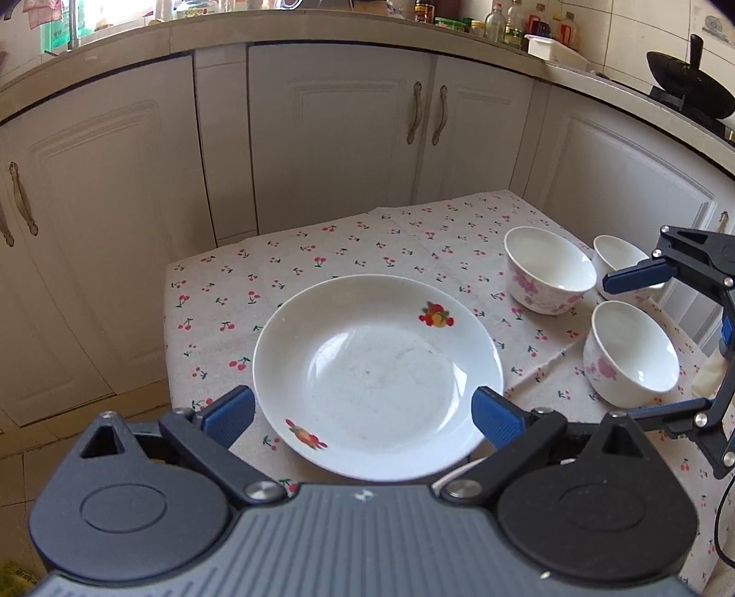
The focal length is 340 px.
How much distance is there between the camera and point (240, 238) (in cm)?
63.4

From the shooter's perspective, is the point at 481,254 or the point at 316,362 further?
the point at 481,254

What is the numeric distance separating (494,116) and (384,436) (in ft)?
2.741

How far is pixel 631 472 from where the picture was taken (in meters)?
0.050

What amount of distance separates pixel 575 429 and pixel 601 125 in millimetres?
881

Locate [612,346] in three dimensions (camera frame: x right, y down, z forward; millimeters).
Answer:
(251, 39, 279)

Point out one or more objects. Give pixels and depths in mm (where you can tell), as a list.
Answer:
- cherry-print tablecloth [322, 257]: 373 mm
- black wok [689, 87]

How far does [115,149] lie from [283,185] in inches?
12.79

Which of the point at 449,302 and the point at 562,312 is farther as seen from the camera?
the point at 562,312

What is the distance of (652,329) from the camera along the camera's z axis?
0.825 feet

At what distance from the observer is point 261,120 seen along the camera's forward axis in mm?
501

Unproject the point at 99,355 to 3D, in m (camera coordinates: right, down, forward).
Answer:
(-0.592, 0.106, 0.595)

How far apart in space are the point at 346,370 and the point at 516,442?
0.631 ft

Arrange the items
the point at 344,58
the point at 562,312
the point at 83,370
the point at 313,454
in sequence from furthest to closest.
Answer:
the point at 83,370 > the point at 344,58 > the point at 562,312 > the point at 313,454

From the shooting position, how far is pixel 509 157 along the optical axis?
0.862 meters

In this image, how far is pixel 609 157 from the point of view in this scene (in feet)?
2.043

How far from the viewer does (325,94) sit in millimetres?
526

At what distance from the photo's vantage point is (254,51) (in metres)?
0.411
